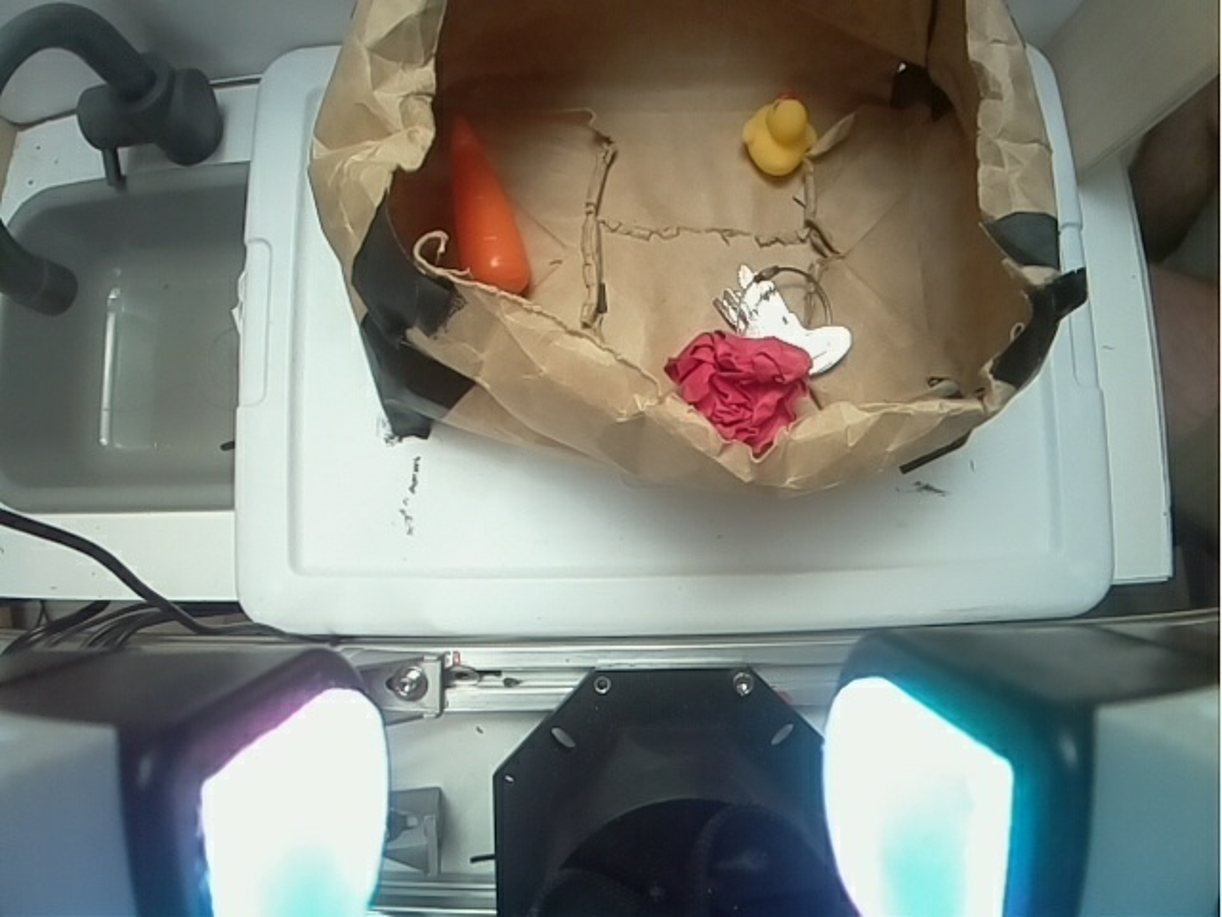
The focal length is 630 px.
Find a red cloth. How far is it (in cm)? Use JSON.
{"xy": [745, 383], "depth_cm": 27.4}
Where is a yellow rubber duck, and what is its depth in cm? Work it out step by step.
Pixel: (778, 134)
Edge pixels: (754, 162), (805, 111)
Apparent size = sqrt((805 - 754)**2 + (162 - 111)**2) = 72 px
Actual size ~ 3.2 cm
Distance = focal length * actual size / apparent size = 630 * 3.2 / 72 = 28.0 cm
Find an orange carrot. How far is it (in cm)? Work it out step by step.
Pixel: (485, 230)
Edge pixels: (454, 214), (508, 200)
Apparent size = sqrt((508 - 454)**2 + (214 - 200)**2) = 56 px
Actual size ~ 2.6 cm
Distance = focal length * actual size / apparent size = 630 * 2.6 / 56 = 29.2 cm
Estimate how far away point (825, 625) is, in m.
0.29
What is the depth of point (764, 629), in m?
0.29
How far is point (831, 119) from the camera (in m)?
0.31
